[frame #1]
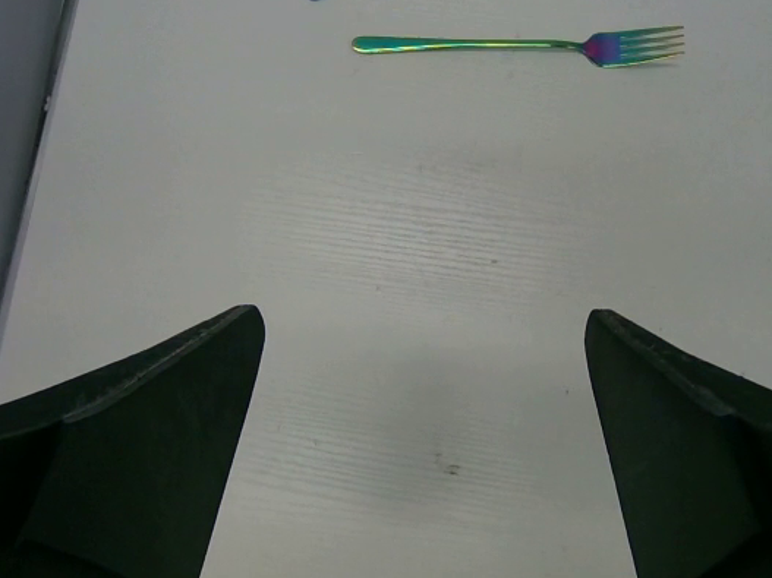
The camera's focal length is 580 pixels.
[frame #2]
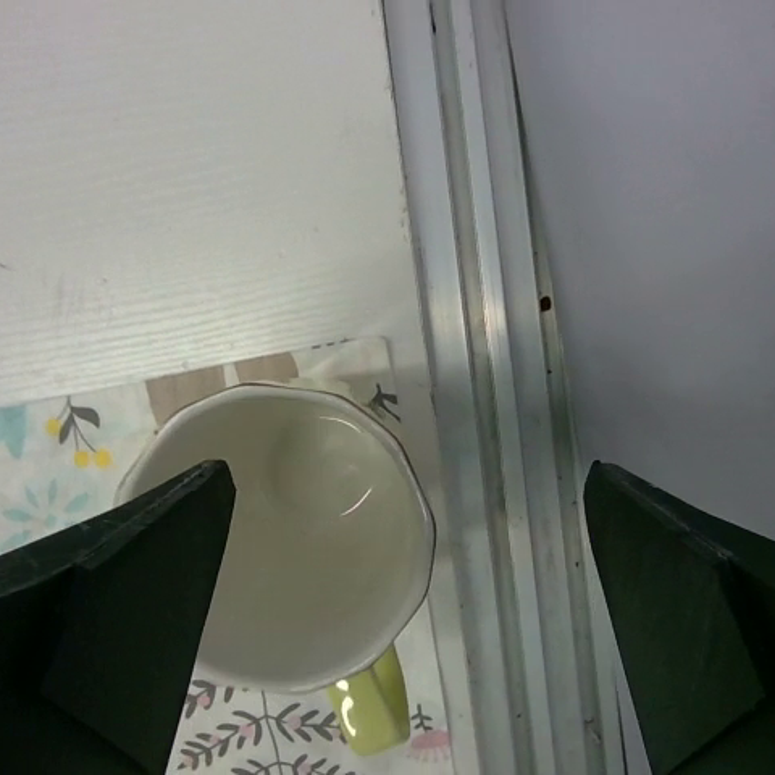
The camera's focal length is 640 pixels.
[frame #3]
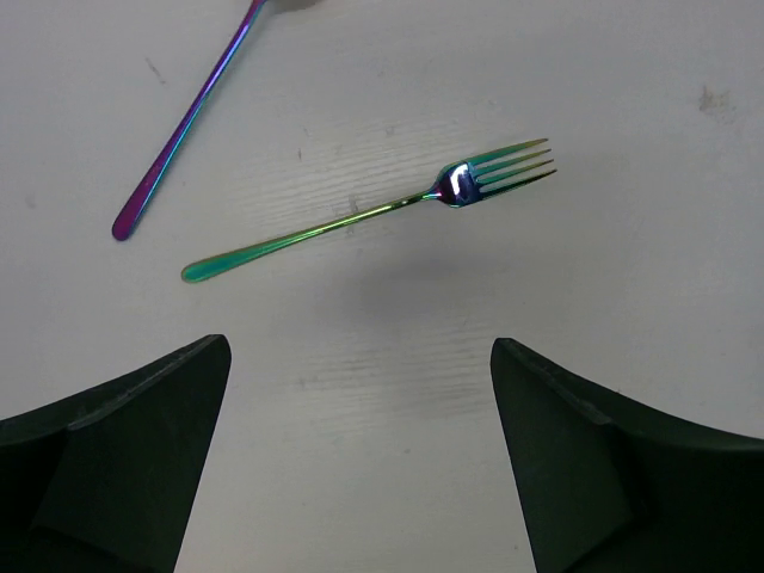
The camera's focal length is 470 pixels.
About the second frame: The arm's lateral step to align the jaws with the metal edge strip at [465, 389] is 26 millimeters right.
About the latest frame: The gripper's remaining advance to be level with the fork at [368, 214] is 116 millimeters.
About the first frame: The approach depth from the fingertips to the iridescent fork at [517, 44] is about 262 millimeters.
